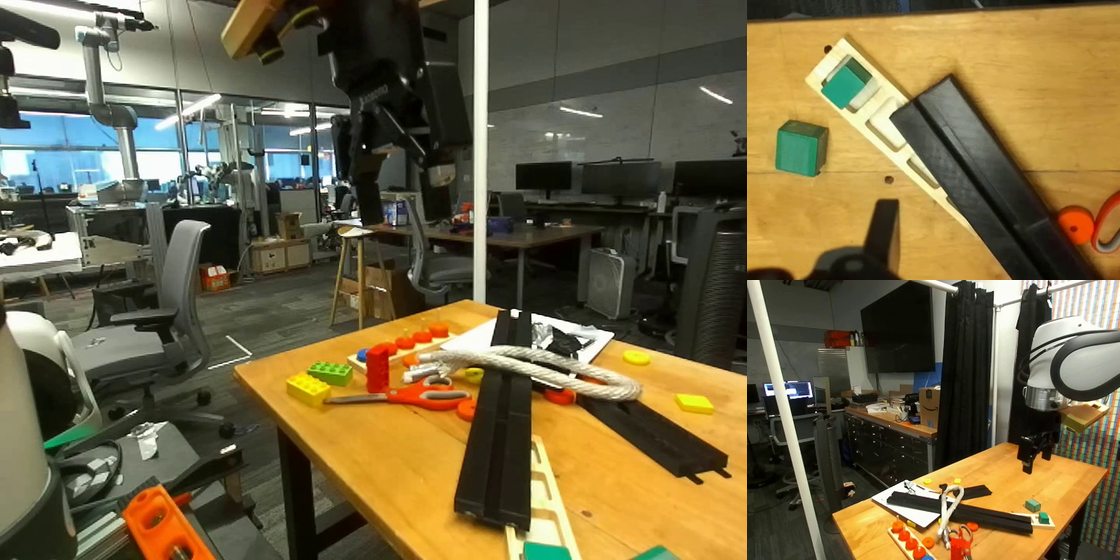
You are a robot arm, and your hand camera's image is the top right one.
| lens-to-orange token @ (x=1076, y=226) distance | 17.5 in. |
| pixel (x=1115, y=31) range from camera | 15.2 in. |
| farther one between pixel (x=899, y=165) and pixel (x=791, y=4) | Pixel (x=791, y=4). |
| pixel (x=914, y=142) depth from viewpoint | 16.7 in. |
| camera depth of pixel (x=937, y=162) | 16.7 in. |
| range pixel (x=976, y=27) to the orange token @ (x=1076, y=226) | 7.9 in. |
